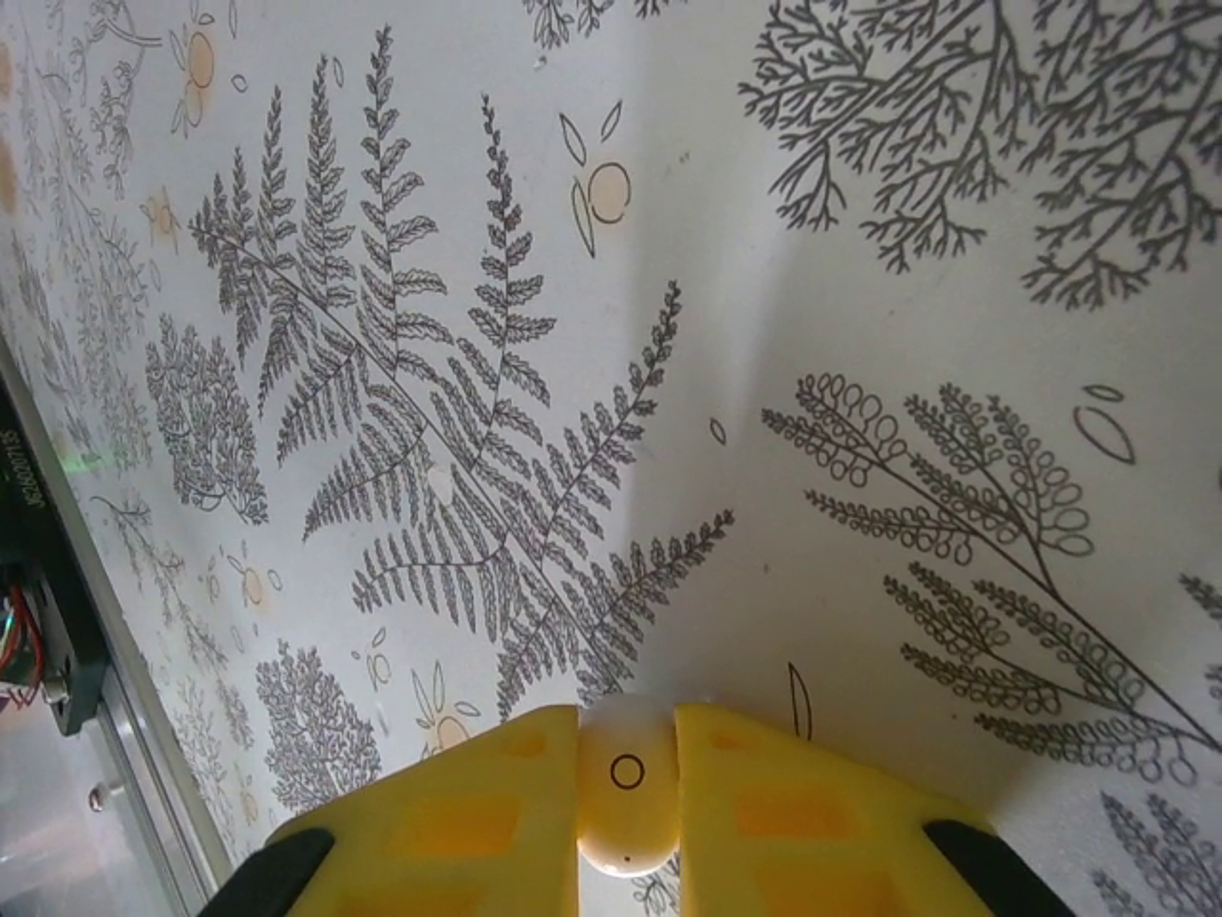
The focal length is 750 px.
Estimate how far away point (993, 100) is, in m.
0.065
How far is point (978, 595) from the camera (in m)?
0.073
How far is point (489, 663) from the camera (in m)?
0.126
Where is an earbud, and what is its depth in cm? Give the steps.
Location: (629, 812)
Edges: (629, 696), (629, 875)
Size in pixels = 875 − 696 = 179 px
True size ≈ 2.1 cm
Distance = focal length × true size ÷ size in pixels = 750 × 2.1 ÷ 179 = 8.8 cm
